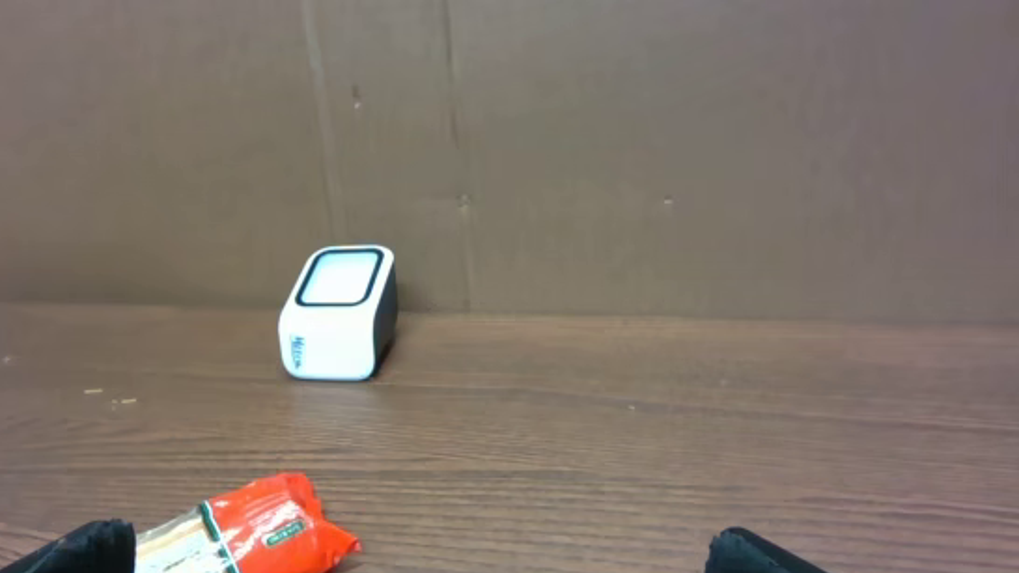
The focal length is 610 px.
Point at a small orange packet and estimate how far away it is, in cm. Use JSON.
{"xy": [252, 544], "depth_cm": 32.0}
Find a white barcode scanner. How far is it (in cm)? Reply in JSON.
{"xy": [340, 307], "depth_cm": 53.9}
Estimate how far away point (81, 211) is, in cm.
79.1
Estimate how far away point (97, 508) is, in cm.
41.5
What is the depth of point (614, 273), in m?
0.596
